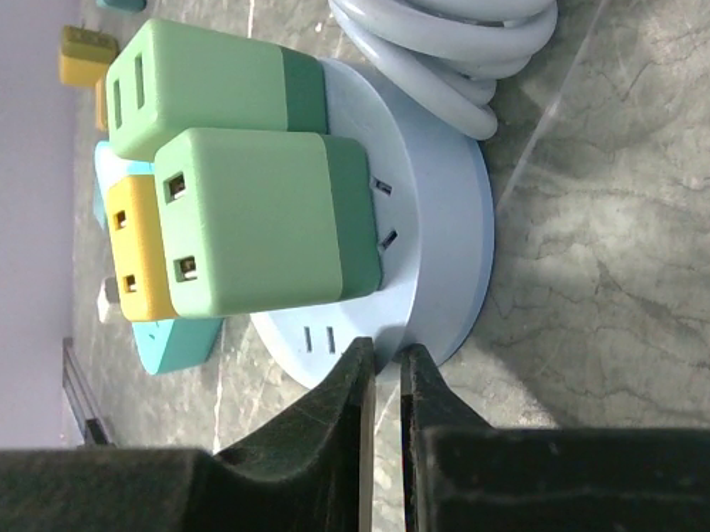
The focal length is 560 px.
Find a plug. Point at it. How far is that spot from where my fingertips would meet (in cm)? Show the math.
Where the fingertips would meet: pixel (403, 350), depth ≈ 14.9 cm
Plug: pixel (182, 77), depth ≈ 12.7 cm
Ahead = object depth − fingertip depth = 12.7 − 14.9 = -2.2 cm
Right of the fingertips ≈ -5.0 cm
Down from the fingertips ≈ -6.5 cm
Total distance = √(ahead² + right² + down²) = √((-2.2)² + (-5.0)² + (-6.5)²) = 8.5 cm
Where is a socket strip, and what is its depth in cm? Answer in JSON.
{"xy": [428, 170], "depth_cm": 13.6}
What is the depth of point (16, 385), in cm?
72.3
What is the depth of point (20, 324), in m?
0.702
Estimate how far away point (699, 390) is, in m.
0.112
